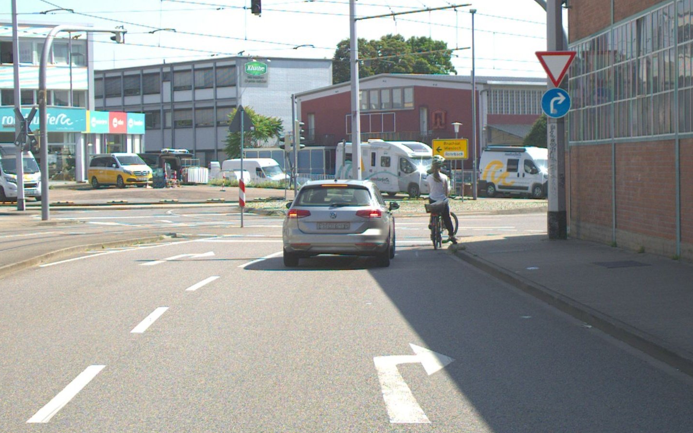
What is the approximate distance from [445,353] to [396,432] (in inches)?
172

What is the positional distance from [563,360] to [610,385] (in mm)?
1656

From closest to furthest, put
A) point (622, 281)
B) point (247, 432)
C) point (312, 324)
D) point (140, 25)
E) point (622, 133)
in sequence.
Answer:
point (247, 432) → point (312, 324) → point (622, 281) → point (622, 133) → point (140, 25)

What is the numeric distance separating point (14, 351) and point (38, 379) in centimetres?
203

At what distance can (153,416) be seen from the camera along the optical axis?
10.5 metres

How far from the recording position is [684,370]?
13.2 meters

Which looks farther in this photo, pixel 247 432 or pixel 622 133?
pixel 622 133

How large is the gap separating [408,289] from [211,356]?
835 cm

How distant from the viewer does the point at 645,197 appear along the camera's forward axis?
27751 millimetres

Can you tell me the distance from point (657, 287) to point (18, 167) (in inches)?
2348

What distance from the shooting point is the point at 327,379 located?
41.0ft

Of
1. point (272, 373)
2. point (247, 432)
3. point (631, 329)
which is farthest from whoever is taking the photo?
point (631, 329)

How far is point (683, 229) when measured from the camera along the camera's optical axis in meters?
24.9

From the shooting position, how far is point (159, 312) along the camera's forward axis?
60.2 ft

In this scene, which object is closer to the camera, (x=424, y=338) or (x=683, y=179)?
(x=424, y=338)

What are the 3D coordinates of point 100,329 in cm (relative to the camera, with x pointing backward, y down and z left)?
(-1644, 112, 246)

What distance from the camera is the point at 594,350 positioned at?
1462 centimetres

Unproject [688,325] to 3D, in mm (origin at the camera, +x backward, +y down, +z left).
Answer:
(-15461, 1012, -3189)

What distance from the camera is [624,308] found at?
17634 millimetres

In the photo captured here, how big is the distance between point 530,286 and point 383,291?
224 cm

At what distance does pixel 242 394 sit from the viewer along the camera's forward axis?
11.7 metres

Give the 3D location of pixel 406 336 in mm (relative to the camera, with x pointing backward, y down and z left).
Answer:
(-15768, 1140, -573)
